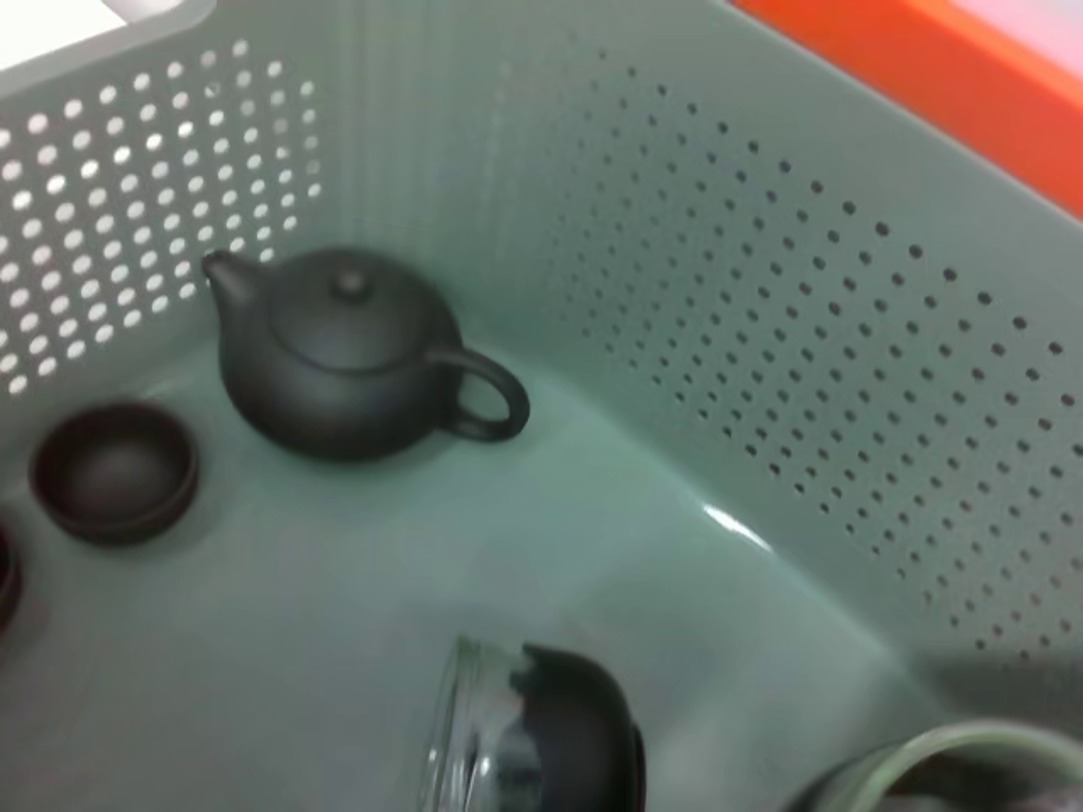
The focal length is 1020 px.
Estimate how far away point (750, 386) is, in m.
0.33
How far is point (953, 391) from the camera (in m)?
0.28
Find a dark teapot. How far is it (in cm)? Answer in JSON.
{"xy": [344, 356], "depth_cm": 32.4}
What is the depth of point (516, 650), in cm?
32.6
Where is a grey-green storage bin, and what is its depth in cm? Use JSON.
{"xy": [784, 317], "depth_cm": 30.0}
